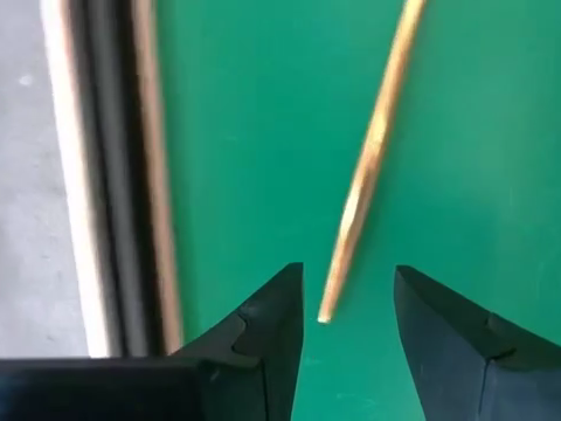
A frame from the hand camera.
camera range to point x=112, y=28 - 168 millimeters.
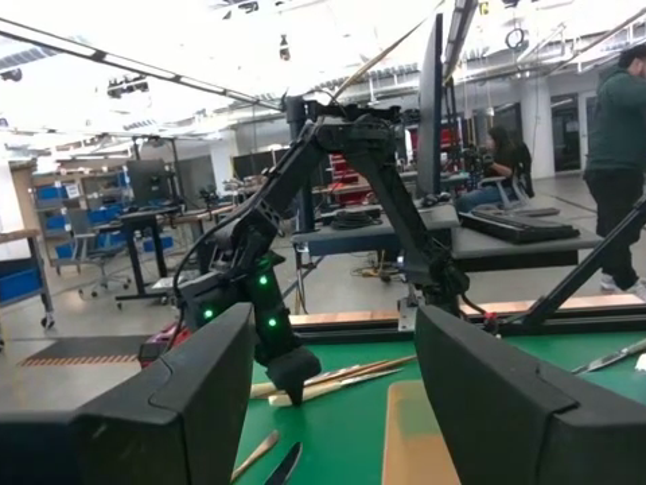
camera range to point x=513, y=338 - 744 millimeters.
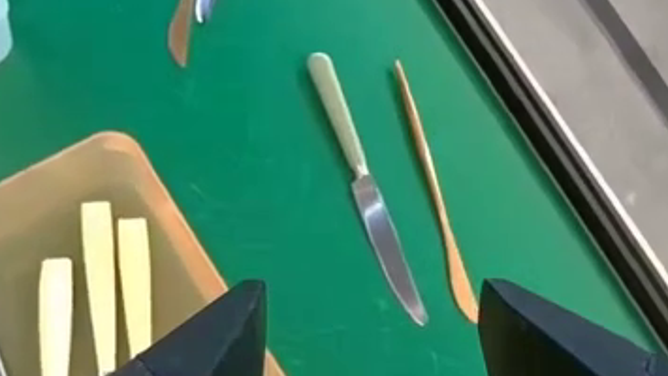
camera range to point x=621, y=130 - 1608 millimeters.
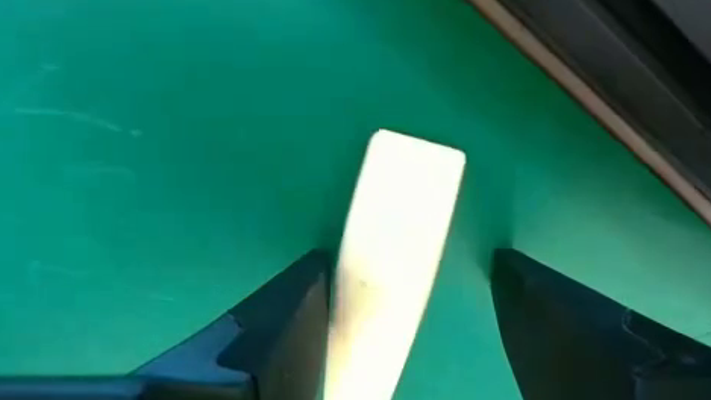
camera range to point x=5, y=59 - 90 millimeters.
